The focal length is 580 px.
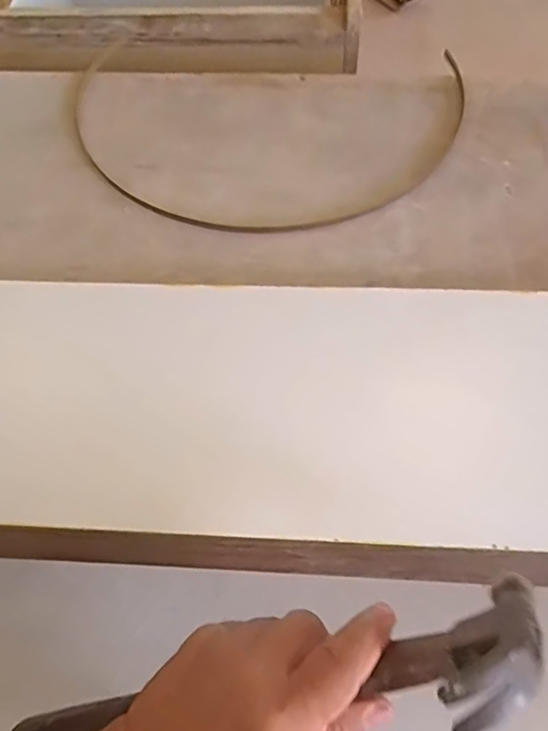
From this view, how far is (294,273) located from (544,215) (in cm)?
24.3

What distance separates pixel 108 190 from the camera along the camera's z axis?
57.6 cm

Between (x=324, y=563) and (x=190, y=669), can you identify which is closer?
(x=190, y=669)

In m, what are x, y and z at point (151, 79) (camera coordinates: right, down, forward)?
(-0.142, -0.331, 0.673)

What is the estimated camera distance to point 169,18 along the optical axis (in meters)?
0.784

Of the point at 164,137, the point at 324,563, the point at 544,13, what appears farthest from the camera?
the point at 544,13

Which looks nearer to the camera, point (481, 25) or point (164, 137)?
point (164, 137)

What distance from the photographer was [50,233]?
55.4cm

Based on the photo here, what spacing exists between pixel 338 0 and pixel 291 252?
480mm

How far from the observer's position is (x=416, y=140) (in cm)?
60.0

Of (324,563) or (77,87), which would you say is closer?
(324,563)

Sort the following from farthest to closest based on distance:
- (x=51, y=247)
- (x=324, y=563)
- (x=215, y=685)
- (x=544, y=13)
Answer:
(x=544, y=13) → (x=51, y=247) → (x=324, y=563) → (x=215, y=685)

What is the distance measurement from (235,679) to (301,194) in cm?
43.8

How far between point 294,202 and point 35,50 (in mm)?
492

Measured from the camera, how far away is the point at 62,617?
4.442ft

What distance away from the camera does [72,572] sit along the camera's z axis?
54.13 inches

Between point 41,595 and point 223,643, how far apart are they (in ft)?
4.130

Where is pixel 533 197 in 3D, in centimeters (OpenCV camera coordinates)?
(24.8, -16.1, 55.7)

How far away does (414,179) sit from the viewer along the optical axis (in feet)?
1.882

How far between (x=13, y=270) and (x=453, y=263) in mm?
405

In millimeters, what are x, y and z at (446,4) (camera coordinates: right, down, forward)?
(333, -695, 1123)

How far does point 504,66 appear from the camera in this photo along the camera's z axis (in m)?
1.134

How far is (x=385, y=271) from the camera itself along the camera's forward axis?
51.8 centimetres
